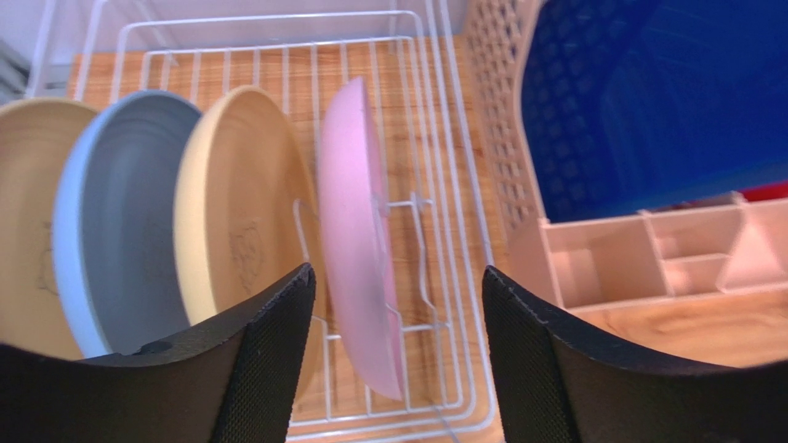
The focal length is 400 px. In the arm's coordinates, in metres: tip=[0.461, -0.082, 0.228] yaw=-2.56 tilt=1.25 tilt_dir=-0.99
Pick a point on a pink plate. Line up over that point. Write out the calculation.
Pink plate: pixel (351, 195)
Going straight down, the gripper lands at: (390, 337)
Offset right in the picture ≈ -0.021 m
Offset up in the picture ≈ 0.043 m
Picture right, in the arm's axes = (cos(yaw), sin(yaw)) = (cos(-2.56), sin(-2.56)) = (-0.836, -0.549)
Picture up, in the arm's axes = (-sin(yaw), cos(yaw)) = (0.549, -0.836)
Move = offset right · picture right + offset up · picture up = -0.021 · (-0.836, -0.549) + 0.043 · (0.549, -0.836) = (0.041, -0.024) m
Goal = tip + move = (0.461, -0.082) + (0.041, -0.024) = (0.502, -0.106) m
Length of the move = √(0.041² + (-0.024)²) = 0.048 m
Lined up before the move (within 0.02 m)? 0.048 ≥ 0.02, so no
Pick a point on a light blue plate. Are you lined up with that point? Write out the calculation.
Light blue plate: pixel (113, 259)
Going straight down, the gripper lands at: (390, 337)
Offset right in the picture ≈ -0.128 m
Offset up in the picture ≈ 0.012 m
Picture right, in the arm's axes = (cos(yaw), sin(yaw)) = (cos(-2.56), sin(-2.56)) = (-0.836, -0.549)
Picture up, in the arm's axes = (-sin(yaw), cos(yaw)) = (0.549, -0.836)
Move = offset right · picture right + offset up · picture up = -0.128 · (-0.836, -0.549) + 0.012 · (0.549, -0.836) = (0.114, 0.060) m
Goal = tip + move = (0.461, -0.082) + (0.114, 0.060) = (0.575, -0.022) m
Length of the move = √(0.114² + 0.060²) = 0.129 m
Lined up (within 0.02 m)? 0.129 ≥ 0.02, so no
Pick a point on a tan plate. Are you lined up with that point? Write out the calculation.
Tan plate: pixel (42, 122)
Going straight down, the gripper lands at: (390, 337)
Offset right in the picture ≈ -0.191 m
Offset up in the picture ≈ 0.090 m
Picture right, in the arm's axes = (cos(yaw), sin(yaw)) = (cos(-2.56), sin(-2.56)) = (-0.836, -0.549)
Picture up, in the arm's axes = (-sin(yaw), cos(yaw)) = (0.549, -0.836)
Move = offset right · picture right + offset up · picture up = -0.191 · (-0.836, -0.549) + 0.090 · (0.549, -0.836) = (0.209, 0.030) m
Goal = tip + move = (0.461, -0.082) + (0.209, 0.030) = (0.670, -0.052) m
Length of the move = √(0.209² + 0.030²) = 0.211 m
Lined up (within 0.02 m)? 0.211 ≥ 0.02, so no
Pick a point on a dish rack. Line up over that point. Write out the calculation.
Dish rack: pixel (192, 48)
Going straight down, the gripper lands at: (390, 337)
Offset right in the picture ≈ -0.220 m
Offset up in the picture ≈ 0.294 m
Picture right, in the arm's axes = (cos(yaw), sin(yaw)) = (cos(-2.56), sin(-2.56)) = (-0.836, -0.549)
Picture up, in the arm's axes = (-sin(yaw), cos(yaw)) = (0.549, -0.836)
Move = offset right · picture right + offset up · picture up = -0.220 · (-0.836, -0.549) + 0.294 · (0.549, -0.836) = (0.345, -0.125) m
Goal = tip + move = (0.461, -0.082) + (0.345, -0.125) = (0.806, -0.207) m
Length of the move = √(0.345² + (-0.125)²) = 0.367 m
Lined up before the move (within 0.02 m)? 0.367 ≥ 0.02, so no
